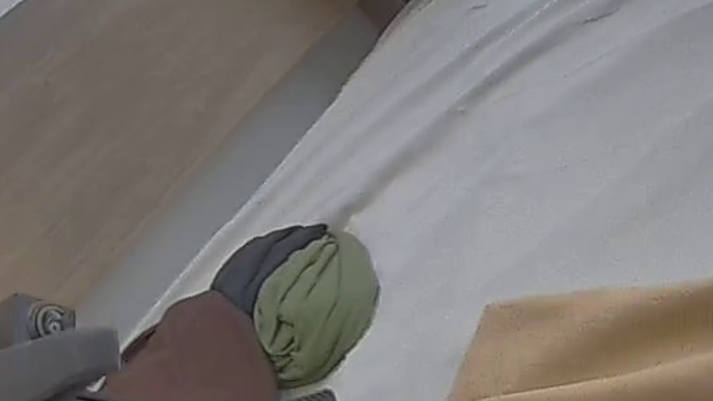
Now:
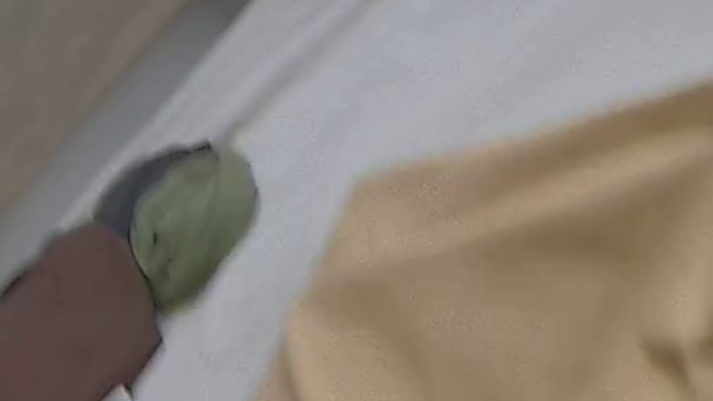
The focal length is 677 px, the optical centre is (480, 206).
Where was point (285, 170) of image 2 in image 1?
[404, 263]
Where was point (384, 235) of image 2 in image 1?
[516, 373]
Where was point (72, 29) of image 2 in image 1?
[185, 92]
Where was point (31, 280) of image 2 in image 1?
[154, 347]
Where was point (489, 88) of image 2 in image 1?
[602, 211]
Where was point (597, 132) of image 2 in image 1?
out of view
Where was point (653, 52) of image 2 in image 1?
out of view
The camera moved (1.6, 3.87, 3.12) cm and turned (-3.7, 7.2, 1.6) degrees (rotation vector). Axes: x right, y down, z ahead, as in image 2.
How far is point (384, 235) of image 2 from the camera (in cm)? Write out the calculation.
Same point in image 1: (516, 373)
Lens distortion: small
Corrected for the turn = (516, 373) rotated by (3.7, -7.2, -1.6) degrees = (435, 327)
Disparity in y = 327 - 235 = 92 px
Pixels from centre = 327 - 206 = 121 px
Depth = (focal length * move down - pixels from centre * move ahead) / disparity = (677 * 3.87 - 121 * 3.12) / 92 = (2619.99 - 377.52) / 92 = 2242.47 / 92 = 24.4 cm
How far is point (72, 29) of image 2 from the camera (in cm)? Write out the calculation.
Same point in image 1: (185, 92)
Lens distortion: too large to triangulate
Depth by eye ≈ 95.5 cm
